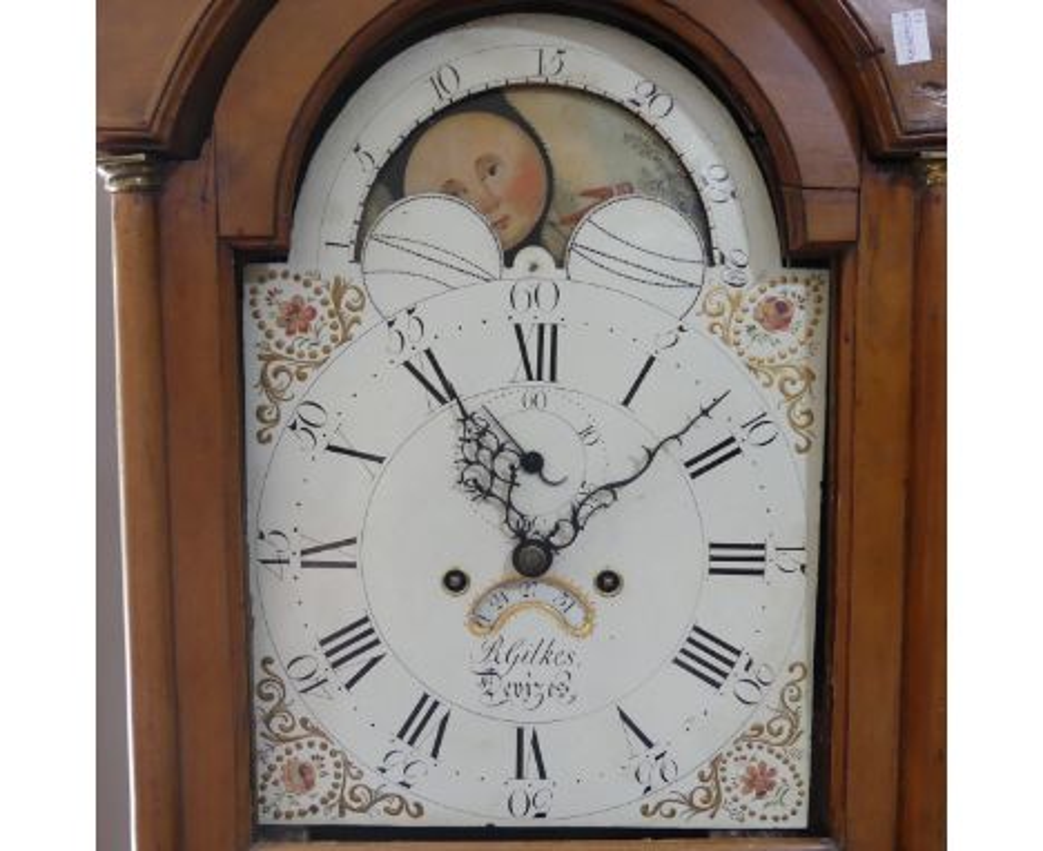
Operator: Give me a length estimate for the arched clock dial at (x=533, y=451). Report lengths in centimeters.
Robot: 43.4 cm
Operator: Not the length, the width: how wide is the arched clock dial at (x=533, y=451), in centimeters?
Robot: 29.4 cm
Operator: The ornate pierced hand at (x=611, y=488) — how long is it, in centimeters?
Robot: 12.8 cm
Operator: Tell me the distance between the camera and the ornate pierced hand at (x=611, y=488). Report lengths in centimeters.
Robot: 101.6 cm
Operator: If you measured straight from the arched clock dial at (x=533, y=451) to the ornate pierced hand at (x=611, y=488) with a ruler, what would you get, in centimeters?
Robot: 4.7 cm
